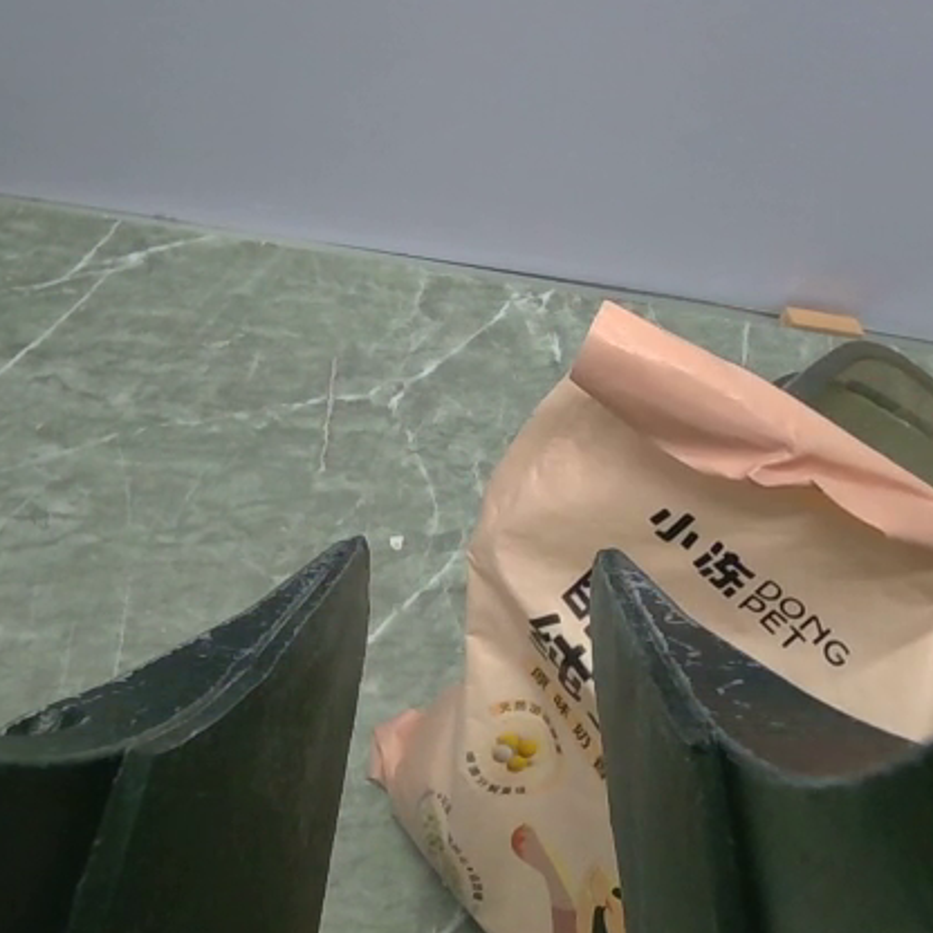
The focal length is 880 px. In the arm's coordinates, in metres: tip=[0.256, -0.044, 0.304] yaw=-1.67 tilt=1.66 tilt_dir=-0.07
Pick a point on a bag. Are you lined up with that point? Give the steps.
Bag: pixel (765, 588)
Spot straight below the gripper: below the picture
Error right in the picture ≈ 0.099 m
Error up in the picture ≈ 0.061 m
Picture right, in the arm's axes = (cos(yaw), sin(yaw)) = (cos(-1.67), sin(-1.67)) = (-0.099, -0.995)
Picture up, in the arm's axes = (-sin(yaw), cos(yaw)) = (0.995, -0.099)
Move = error right · picture right + error up · picture up = 0.099 · (-0.099, -0.995) + 0.061 · (0.995, -0.099) = (0.051, -0.105) m
Goal = tip + move = (0.256, -0.044) + (0.051, -0.105) = (0.307, -0.149) m
Length of the move = √(0.051² + (-0.105)²) = 0.117 m
Lined up (within 0.02 m)? 0.117 ≥ 0.02, so no
